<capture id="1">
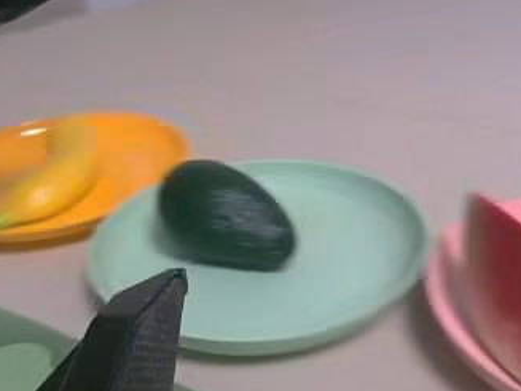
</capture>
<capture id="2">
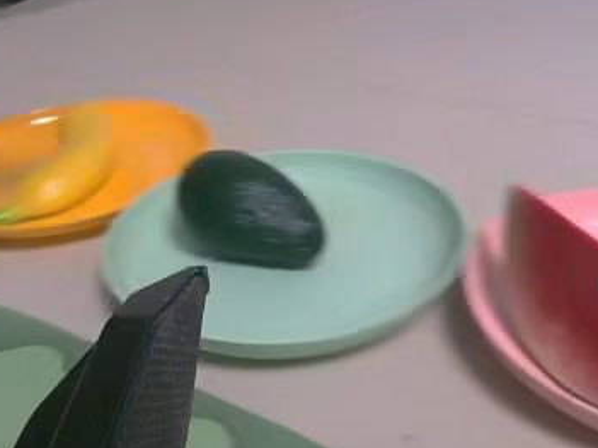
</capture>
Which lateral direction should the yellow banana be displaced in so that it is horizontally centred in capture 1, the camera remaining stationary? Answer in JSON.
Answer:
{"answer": "right"}
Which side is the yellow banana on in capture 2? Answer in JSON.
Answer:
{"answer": "left"}
